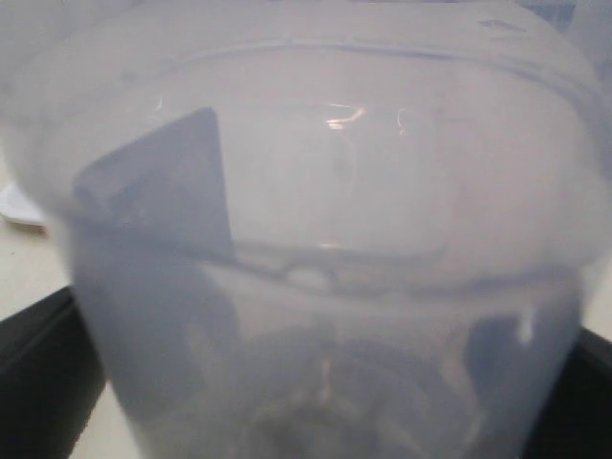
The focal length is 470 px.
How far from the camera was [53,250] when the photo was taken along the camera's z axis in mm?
240

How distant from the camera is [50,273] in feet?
0.736
